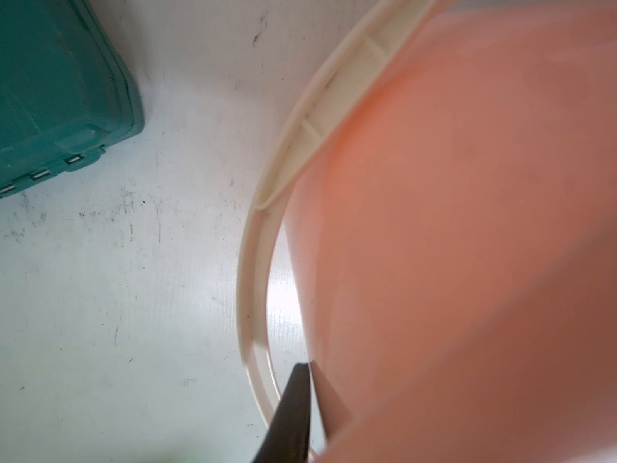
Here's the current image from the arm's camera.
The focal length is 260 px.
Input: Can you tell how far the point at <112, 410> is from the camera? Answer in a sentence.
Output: The point at <112, 410> has a depth from the camera of 27 centimeters.
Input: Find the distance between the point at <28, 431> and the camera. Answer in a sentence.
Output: Measured from the camera, the point at <28, 431> is 27 centimeters away.
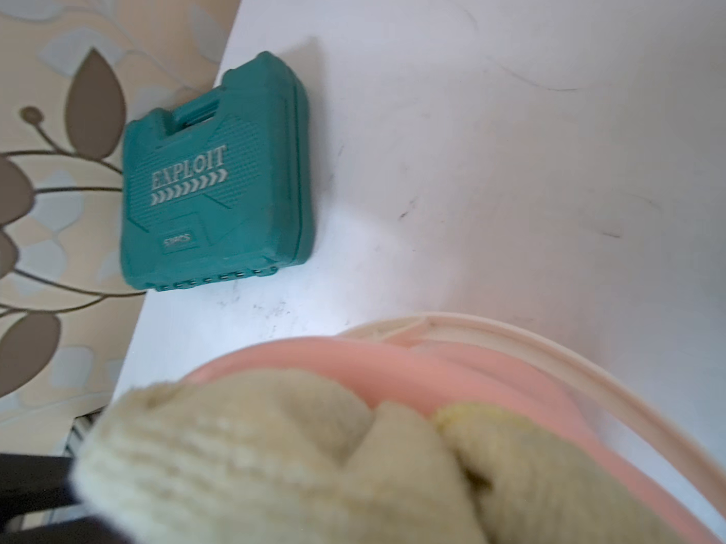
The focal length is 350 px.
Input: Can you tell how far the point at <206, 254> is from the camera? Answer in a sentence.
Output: The point at <206, 254> has a depth from the camera of 34 centimeters.
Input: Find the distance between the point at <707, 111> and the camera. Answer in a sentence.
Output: Measured from the camera, the point at <707, 111> is 21 centimeters away.
